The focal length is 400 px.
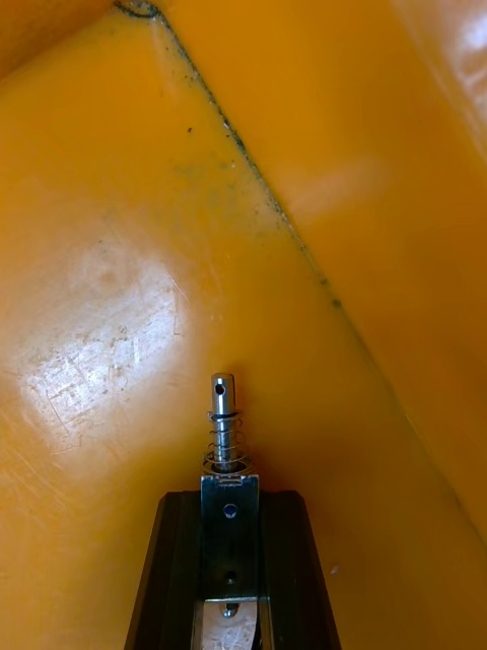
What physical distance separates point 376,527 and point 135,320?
0.285 feet

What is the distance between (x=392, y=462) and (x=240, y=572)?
0.05 meters

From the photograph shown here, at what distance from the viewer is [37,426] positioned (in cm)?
10.6

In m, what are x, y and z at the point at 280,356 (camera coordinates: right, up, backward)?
(0.012, -0.011, -0.106)

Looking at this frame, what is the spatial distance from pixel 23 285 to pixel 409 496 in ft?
0.39

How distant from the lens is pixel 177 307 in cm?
10.5

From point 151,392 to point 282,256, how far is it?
0.05 m

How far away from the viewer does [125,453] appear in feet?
0.35

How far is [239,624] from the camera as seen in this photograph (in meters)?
0.10

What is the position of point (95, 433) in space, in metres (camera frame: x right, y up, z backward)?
(-0.037, -0.032, -0.106)

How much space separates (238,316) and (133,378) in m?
0.03

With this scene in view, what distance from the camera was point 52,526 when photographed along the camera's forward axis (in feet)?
0.35

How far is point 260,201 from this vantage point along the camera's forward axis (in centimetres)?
10.5

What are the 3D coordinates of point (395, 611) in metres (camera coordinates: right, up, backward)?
(0.045, -0.083, -0.110)

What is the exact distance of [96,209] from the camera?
0.10 meters

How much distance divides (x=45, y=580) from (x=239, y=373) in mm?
78

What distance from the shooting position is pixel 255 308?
0.347 ft

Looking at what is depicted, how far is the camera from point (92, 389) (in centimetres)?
10.6
